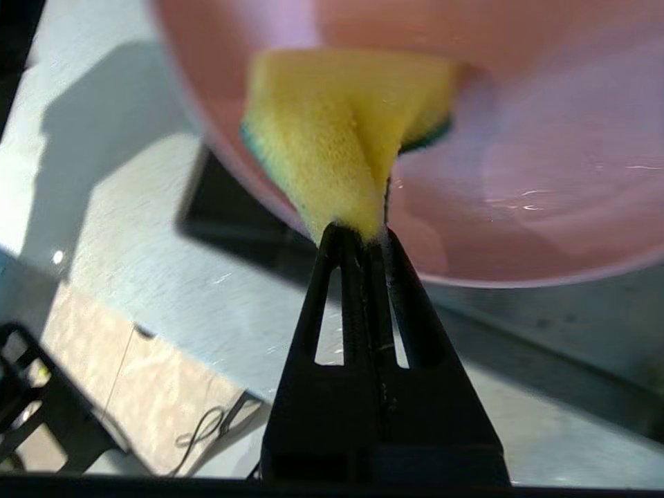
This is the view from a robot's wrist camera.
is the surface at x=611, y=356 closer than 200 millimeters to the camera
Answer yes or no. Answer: no
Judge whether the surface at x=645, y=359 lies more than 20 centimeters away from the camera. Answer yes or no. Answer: yes
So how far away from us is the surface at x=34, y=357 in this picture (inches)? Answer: 19.6
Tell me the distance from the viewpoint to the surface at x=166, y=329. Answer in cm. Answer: 42.2
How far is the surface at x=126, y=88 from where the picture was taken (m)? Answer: 0.466
